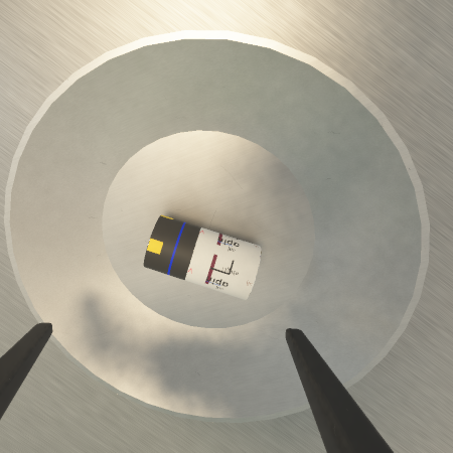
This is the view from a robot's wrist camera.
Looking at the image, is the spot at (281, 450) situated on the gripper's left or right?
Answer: The answer is right.
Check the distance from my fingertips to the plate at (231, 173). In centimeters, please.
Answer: Something like 7.5 centimetres.
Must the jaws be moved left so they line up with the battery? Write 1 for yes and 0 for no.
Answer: 0
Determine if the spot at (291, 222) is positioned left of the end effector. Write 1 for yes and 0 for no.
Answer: 0
